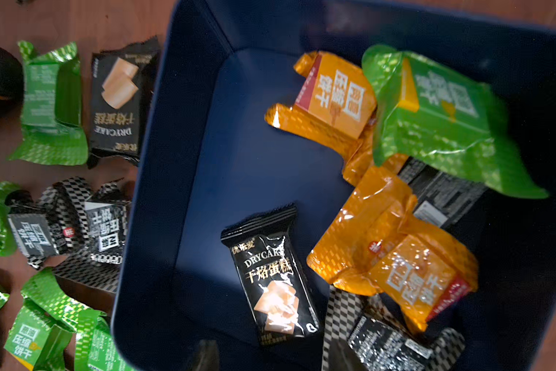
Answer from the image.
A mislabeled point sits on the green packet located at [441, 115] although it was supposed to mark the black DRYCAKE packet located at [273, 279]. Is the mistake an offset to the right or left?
right
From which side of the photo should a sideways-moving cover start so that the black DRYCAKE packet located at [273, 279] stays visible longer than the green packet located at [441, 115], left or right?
right
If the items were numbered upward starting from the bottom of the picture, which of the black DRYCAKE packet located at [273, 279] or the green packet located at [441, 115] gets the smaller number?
the black DRYCAKE packet
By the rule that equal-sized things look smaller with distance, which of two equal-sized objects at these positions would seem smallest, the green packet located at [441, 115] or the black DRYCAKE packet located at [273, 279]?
the black DRYCAKE packet
